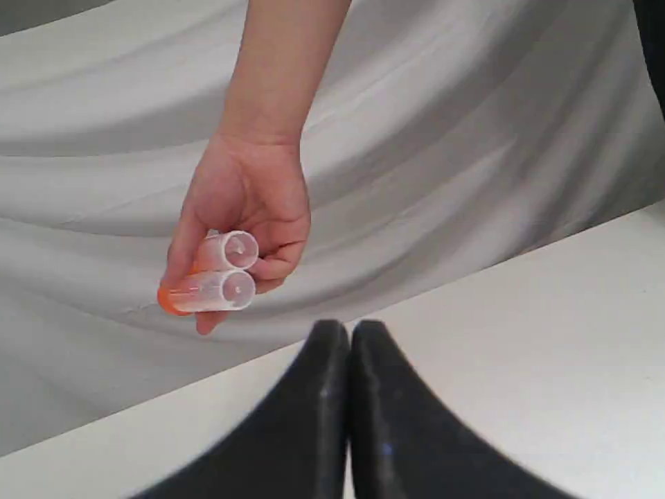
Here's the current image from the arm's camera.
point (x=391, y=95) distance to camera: 118 centimetres
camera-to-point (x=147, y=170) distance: 125 centimetres
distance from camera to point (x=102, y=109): 122 centimetres
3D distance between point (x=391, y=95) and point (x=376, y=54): 8 centimetres
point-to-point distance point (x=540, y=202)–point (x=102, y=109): 89 centimetres
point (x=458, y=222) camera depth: 130 centimetres
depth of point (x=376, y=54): 116 centimetres
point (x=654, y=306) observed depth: 52 centimetres
